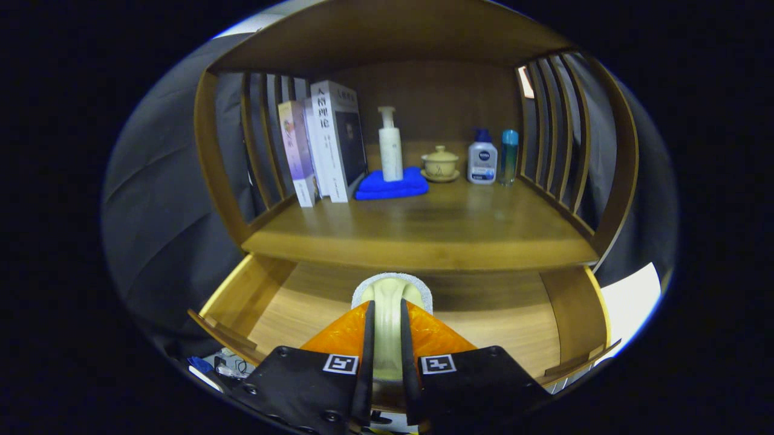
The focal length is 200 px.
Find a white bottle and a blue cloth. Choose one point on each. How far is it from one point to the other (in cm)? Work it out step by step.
White bottle: pixel (482, 151), depth ~ 34.2 cm
Blue cloth: pixel (375, 189), depth ~ 35.5 cm
Gap in the image plane ~ 23.1 cm
Depth gap = 35.5 - 34.2 = 1.3 cm
Distance = sqrt(gap in the image plane**2 + depth gap**2) = sqrt(23.1**2 + 1.3**2) = 23.1 cm
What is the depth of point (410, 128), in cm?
42.5
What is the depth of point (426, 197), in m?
0.346
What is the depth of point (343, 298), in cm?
29.8
